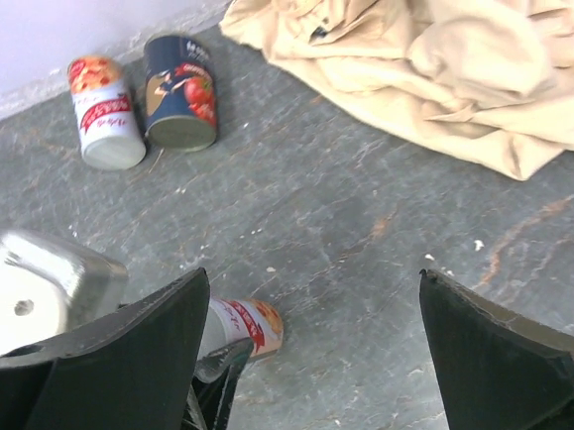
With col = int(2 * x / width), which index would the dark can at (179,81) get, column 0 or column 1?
Column 0

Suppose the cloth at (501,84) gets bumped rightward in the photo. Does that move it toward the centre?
No

